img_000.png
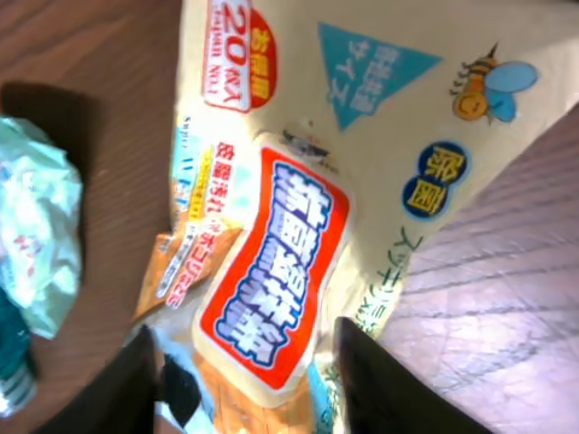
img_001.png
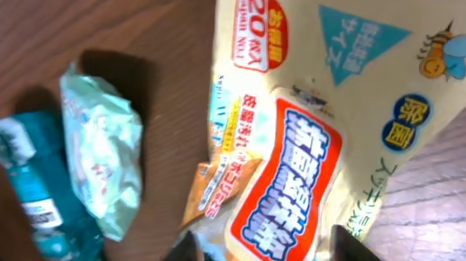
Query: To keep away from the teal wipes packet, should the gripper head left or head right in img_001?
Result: Right
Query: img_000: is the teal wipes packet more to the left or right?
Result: Left
